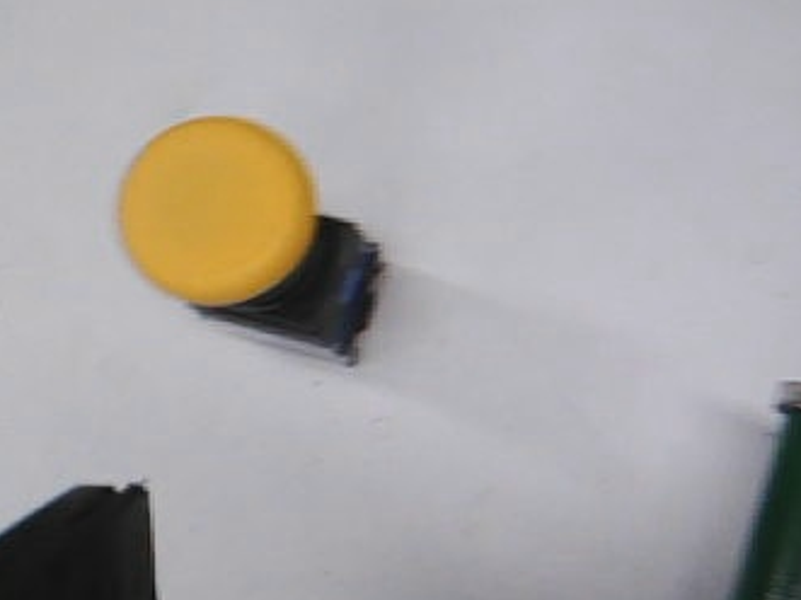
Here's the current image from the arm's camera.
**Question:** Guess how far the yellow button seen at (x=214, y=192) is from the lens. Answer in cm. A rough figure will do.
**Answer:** 23 centimetres

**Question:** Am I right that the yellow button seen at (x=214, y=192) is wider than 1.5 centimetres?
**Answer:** yes

